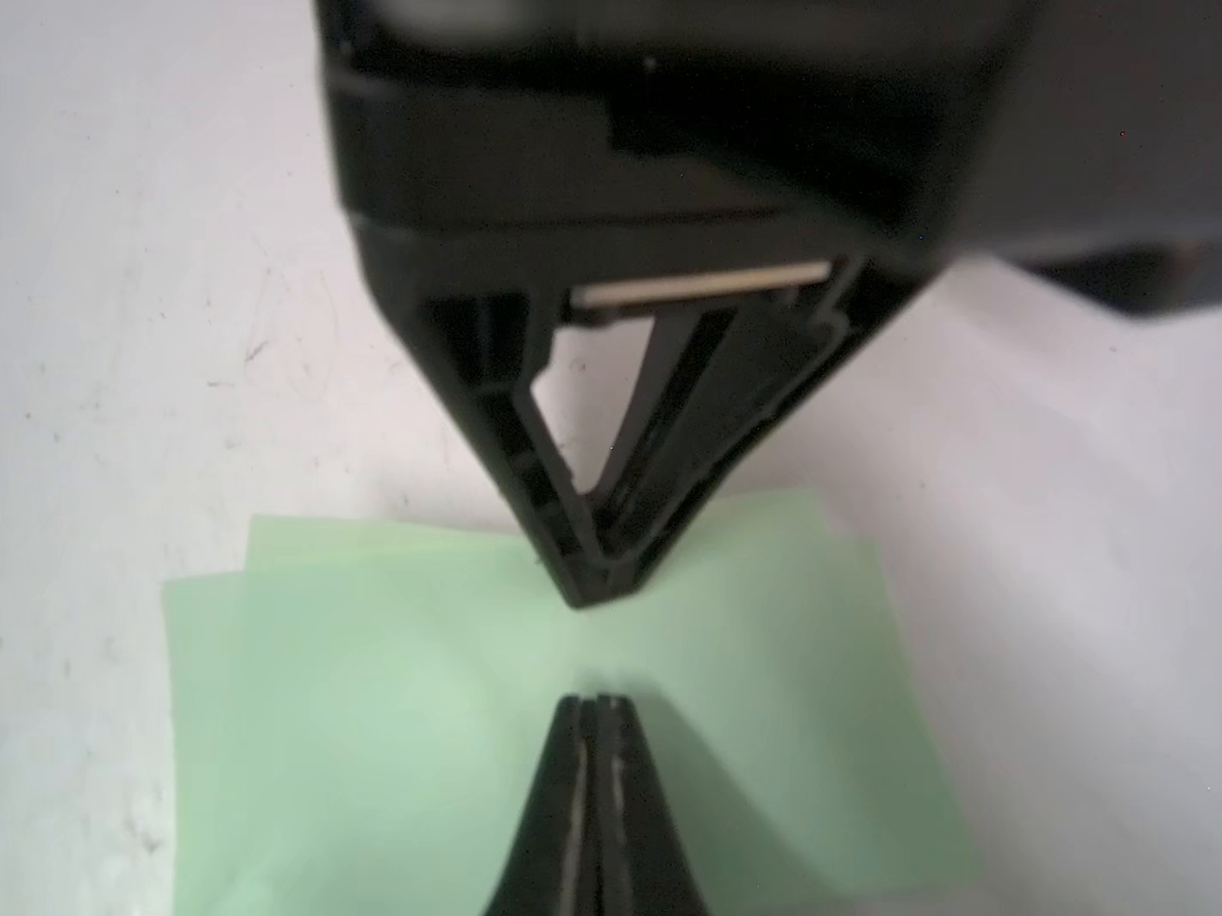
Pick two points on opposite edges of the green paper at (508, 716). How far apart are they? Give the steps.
Physical size ≈ 12.4 cm
Endpoints: (176, 733), (911, 696)
Apparent size = √((911 - 176)² + (733 - 696)²) = 736 px
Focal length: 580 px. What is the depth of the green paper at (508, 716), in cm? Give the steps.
Depth = focal length · physical size / apparent size = 580 · 12.4 / 736 = 9.8 cm
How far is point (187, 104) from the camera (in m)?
0.17
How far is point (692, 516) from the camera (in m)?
0.10
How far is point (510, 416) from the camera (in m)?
0.07
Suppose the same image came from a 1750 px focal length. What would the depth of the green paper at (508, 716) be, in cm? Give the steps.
Depth = focal length · physical size / apparent size = 1750 · 12.4 / 736 = 29.5 cm
